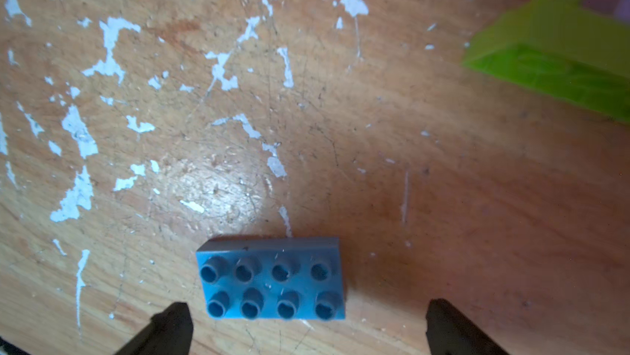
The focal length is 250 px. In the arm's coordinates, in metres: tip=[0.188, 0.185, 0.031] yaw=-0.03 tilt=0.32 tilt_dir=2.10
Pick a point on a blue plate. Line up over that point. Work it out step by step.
Blue plate: pixel (271, 282)
Going straight down, the gripper lands at: (313, 296)
Error right in the picture ≈ -0.018 m
Error up in the picture ≈ 0.003 m
Picture right, in the arm's axes = (cos(yaw), sin(yaw)) = (cos(-0.03), sin(-0.03)) = (1.000, -0.030)
Picture up, in the arm's axes = (-sin(yaw), cos(yaw)) = (0.030, 1.000)
Move = error right * picture right + error up * picture up = -0.018 * (1.000, -0.030) + 0.003 * (0.030, 1.000) = (-0.018, 0.004) m
Target = tip + move = (0.188, 0.185) + (-0.018, 0.004) = (0.170, 0.189) m
Length of the move = sqrt((-0.018)^2 + 0.004^2) = 0.018 m
Lined up already (within 0.02 m)? 0.018 < 0.02, so yes
